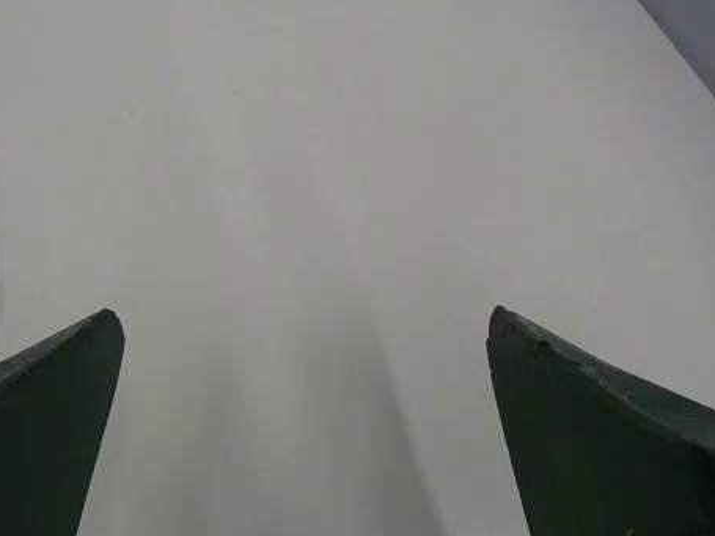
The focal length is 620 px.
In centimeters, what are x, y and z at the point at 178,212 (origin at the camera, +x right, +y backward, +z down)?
(-7.7, -26.0, -2.4)

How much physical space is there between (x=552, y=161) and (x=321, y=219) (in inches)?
4.37

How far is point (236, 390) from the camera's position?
0.730ft

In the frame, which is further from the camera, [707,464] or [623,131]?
[623,131]

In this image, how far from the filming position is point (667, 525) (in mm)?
80

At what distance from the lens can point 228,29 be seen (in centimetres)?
32.1

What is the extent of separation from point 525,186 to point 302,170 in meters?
0.100

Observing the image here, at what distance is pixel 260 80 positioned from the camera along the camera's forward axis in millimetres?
302

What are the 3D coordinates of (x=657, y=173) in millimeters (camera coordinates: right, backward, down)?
(136, -286, -43)

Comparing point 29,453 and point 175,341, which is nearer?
point 29,453

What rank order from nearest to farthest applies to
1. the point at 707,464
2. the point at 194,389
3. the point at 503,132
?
the point at 707,464
the point at 194,389
the point at 503,132

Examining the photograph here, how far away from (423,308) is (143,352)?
0.108 metres

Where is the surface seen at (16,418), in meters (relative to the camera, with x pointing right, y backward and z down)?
(-0.053, -0.094, 0.024)

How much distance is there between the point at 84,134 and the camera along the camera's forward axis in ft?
0.916

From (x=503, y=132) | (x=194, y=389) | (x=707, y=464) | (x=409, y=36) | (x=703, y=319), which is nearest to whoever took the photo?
(x=707, y=464)

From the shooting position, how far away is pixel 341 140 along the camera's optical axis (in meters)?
0.285

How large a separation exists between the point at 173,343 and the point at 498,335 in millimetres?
133

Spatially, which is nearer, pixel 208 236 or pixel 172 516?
pixel 172 516

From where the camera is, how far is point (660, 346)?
24.1 centimetres

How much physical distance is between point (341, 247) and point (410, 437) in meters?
0.081

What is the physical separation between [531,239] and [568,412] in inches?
6.45

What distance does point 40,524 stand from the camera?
10.4 centimetres

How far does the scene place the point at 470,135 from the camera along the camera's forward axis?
291mm
